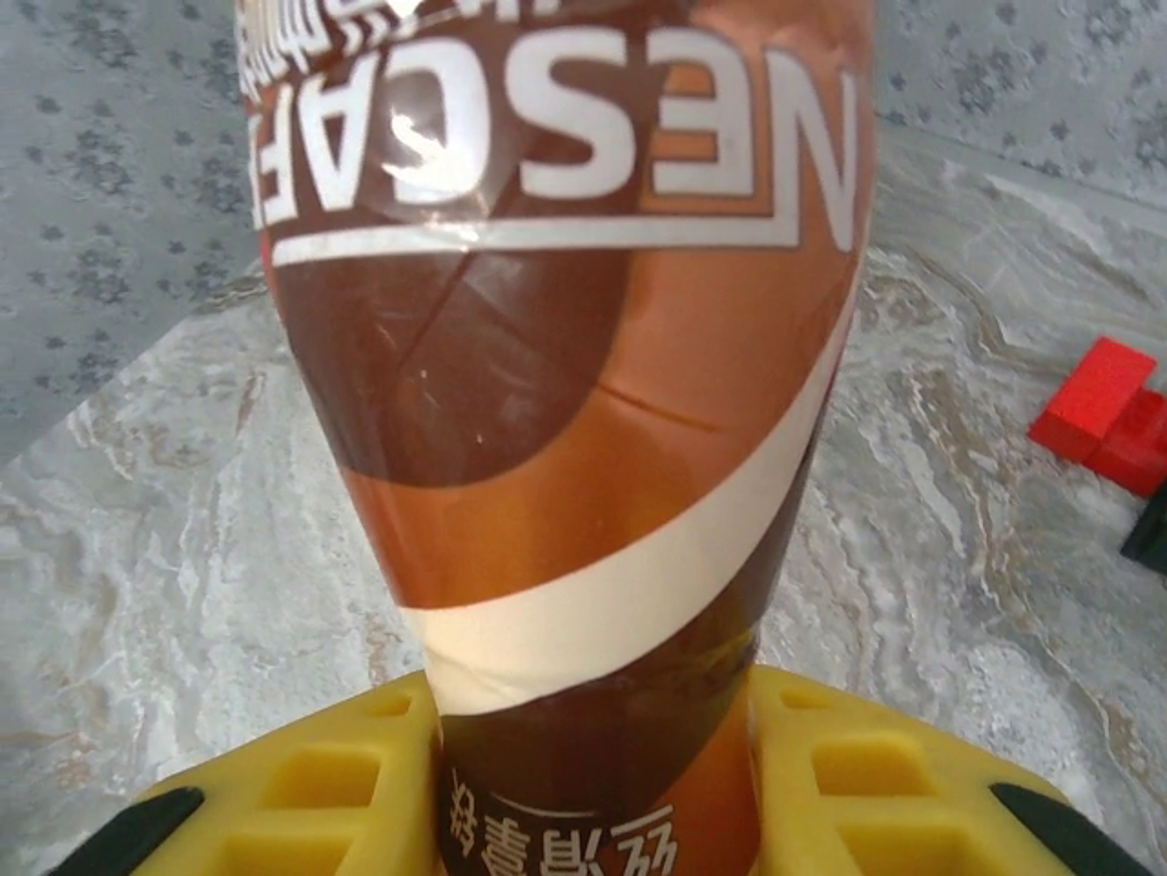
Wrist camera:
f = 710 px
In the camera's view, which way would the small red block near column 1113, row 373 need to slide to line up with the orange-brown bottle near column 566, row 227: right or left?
left
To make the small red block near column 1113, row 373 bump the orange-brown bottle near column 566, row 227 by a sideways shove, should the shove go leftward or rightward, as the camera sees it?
leftward
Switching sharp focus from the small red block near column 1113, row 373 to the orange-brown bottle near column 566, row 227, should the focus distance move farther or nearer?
nearer
